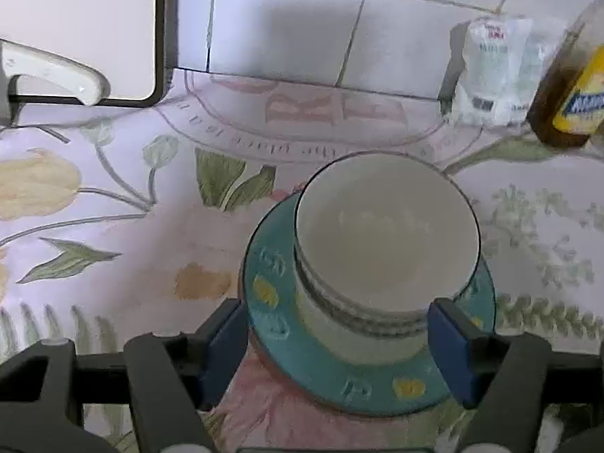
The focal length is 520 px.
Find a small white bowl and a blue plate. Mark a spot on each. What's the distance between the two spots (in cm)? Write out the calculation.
Small white bowl: pixel (386, 232), depth ≈ 31.1 cm
Blue plate: pixel (404, 387), depth ≈ 33.4 cm
Offset in the image plane ≈ 11.1 cm
Depth offset = 33.4 − 31.1 = 2.3 cm
Straight-line distance = √(offset in the image plane² + depth offset²) = √(11.1² + 2.3²) = 11.3 cm
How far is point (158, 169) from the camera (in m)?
0.436
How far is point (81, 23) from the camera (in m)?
0.404
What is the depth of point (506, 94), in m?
0.530
